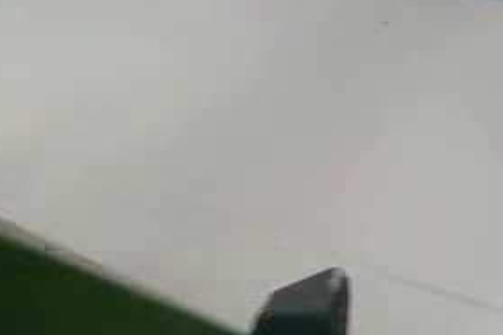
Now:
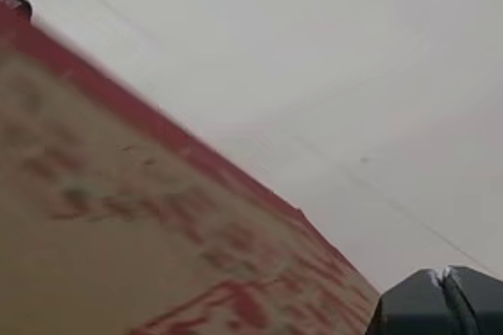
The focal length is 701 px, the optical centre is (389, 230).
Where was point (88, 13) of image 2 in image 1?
out of view
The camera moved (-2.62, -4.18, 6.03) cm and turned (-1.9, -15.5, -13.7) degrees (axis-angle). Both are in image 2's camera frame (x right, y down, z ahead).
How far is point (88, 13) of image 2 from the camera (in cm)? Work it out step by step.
In image 1: out of view, so can't triangulate
Estimated depth: about 58.9 cm
